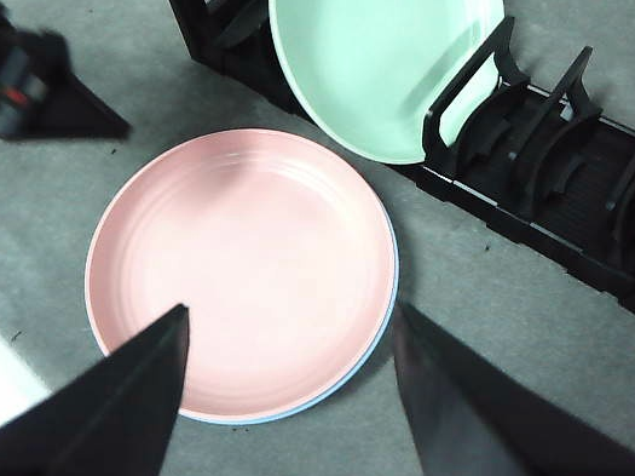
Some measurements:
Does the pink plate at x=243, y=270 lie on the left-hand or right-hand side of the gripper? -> left
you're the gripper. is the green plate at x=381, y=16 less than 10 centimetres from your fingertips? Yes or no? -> No.
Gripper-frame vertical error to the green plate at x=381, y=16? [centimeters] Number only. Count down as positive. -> -4.6
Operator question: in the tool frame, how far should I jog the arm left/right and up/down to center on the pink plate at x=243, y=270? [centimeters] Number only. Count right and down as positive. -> -3.1, 11.9
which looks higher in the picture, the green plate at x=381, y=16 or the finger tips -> The green plate at x=381, y=16.
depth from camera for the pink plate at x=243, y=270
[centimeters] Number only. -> 38.1
